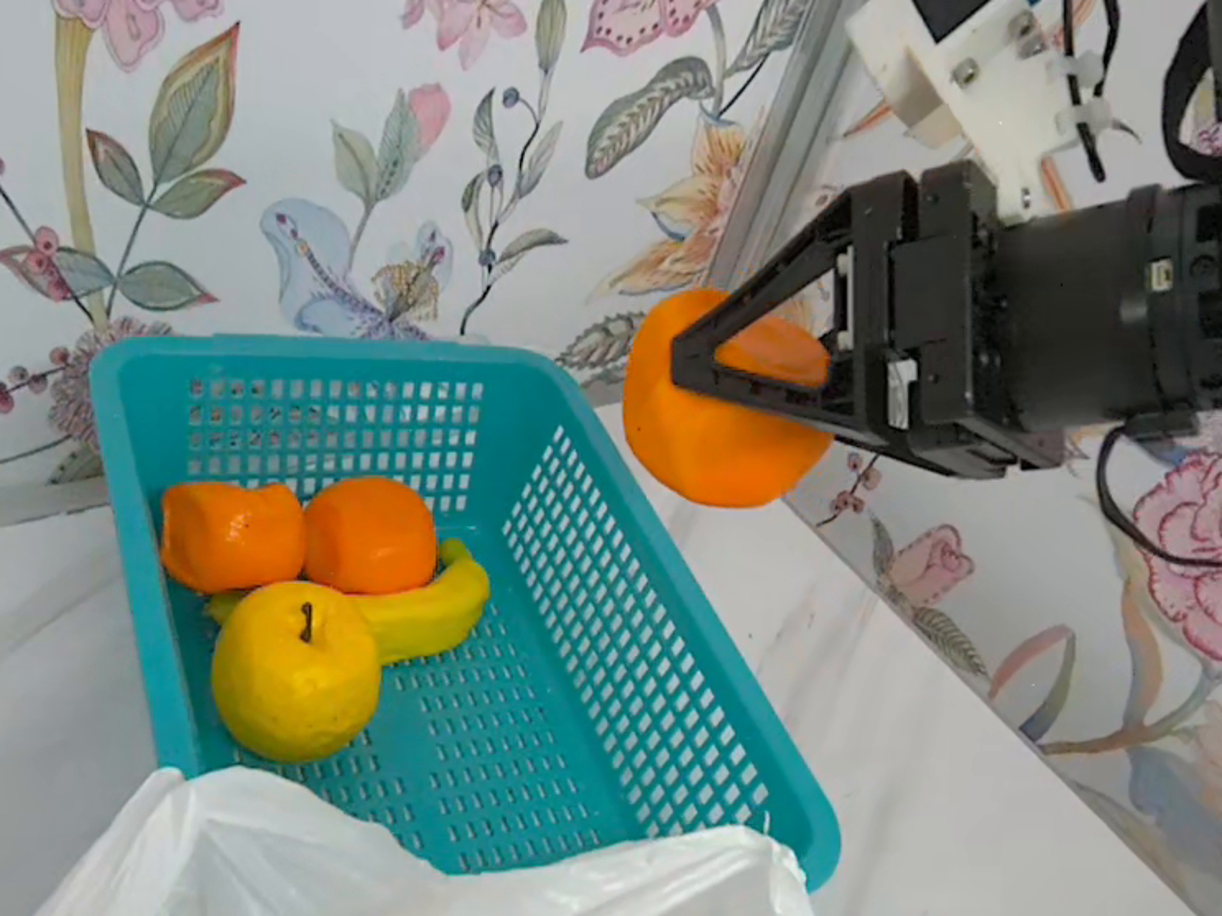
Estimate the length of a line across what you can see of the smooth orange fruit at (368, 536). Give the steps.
True span ≈ 6.8 cm
Opposite edges: (306, 536), (436, 536)
Span in the image = 436 − 306 = 130 px
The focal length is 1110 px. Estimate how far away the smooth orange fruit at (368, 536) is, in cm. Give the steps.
Depth = focal length × true span ÷ span in the image = 1110 × 6.8 ÷ 130 = 58.1 cm
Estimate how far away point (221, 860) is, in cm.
27.0
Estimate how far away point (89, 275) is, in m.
0.595
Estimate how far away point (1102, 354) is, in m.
0.293
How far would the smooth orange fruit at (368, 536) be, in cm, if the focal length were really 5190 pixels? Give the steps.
Depth = focal length × true span ÷ span in the image = 5190 × 6.8 ÷ 130 = 271.5 cm
